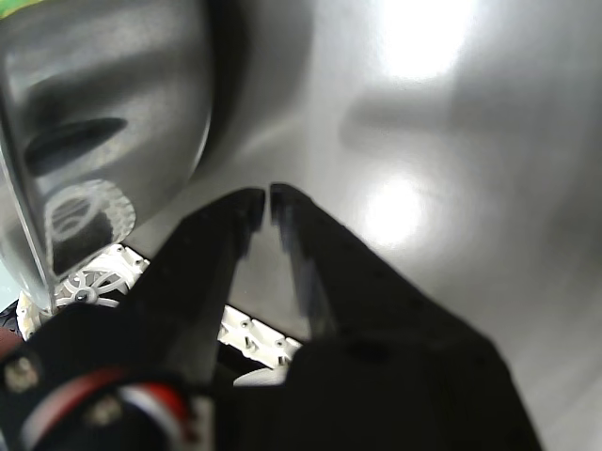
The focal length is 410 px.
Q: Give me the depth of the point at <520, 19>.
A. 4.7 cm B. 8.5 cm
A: B. 8.5 cm
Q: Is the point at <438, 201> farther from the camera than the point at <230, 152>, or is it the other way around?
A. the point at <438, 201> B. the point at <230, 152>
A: B. the point at <230, 152>
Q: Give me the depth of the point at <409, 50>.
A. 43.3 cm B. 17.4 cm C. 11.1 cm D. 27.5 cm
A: C. 11.1 cm
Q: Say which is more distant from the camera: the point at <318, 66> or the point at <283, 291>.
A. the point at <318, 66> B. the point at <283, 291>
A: B. the point at <283, 291>
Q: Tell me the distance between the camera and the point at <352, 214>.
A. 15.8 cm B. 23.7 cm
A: A. 15.8 cm
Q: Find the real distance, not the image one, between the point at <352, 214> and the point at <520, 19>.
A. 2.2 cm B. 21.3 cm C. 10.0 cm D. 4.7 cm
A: C. 10.0 cm
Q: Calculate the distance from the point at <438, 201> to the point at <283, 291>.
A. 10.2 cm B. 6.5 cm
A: A. 10.2 cm
